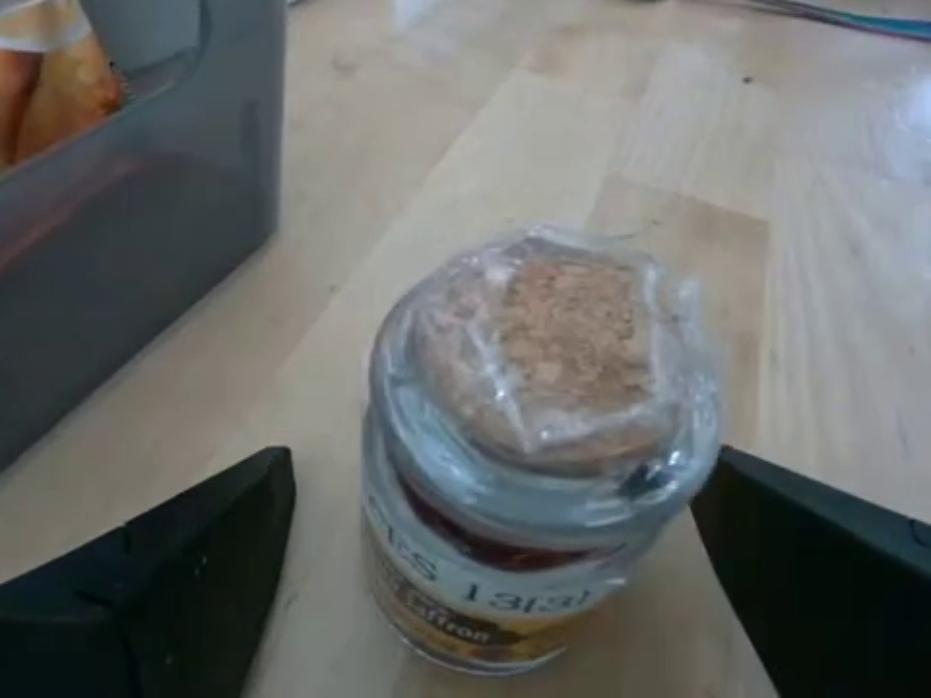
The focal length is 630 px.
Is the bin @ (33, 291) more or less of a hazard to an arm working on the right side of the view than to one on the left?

less

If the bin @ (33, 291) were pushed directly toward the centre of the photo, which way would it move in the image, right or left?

right

